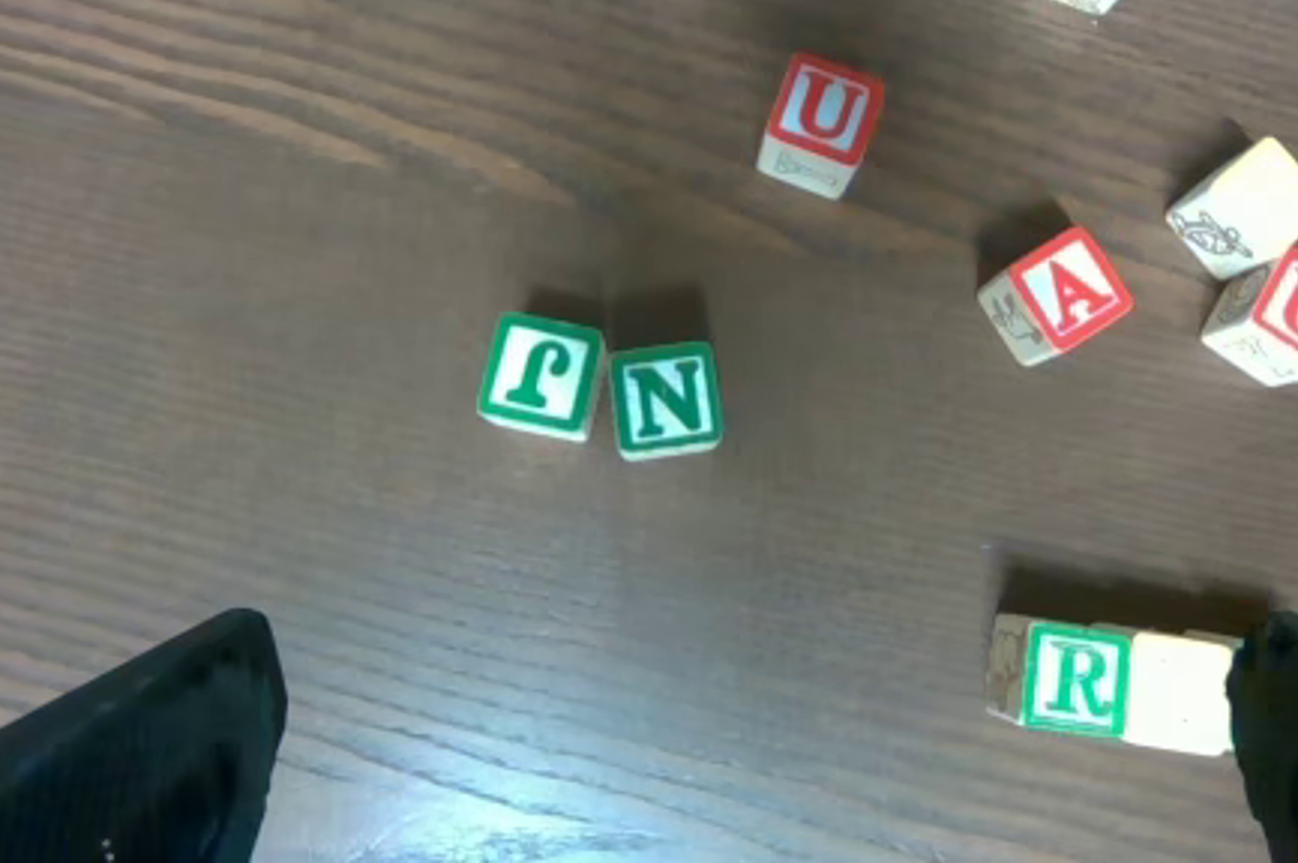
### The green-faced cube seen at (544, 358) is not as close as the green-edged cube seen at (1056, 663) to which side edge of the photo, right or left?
right

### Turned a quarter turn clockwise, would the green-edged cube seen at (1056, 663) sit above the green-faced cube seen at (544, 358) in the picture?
no

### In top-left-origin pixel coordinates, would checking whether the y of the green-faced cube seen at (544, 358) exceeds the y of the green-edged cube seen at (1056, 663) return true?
no

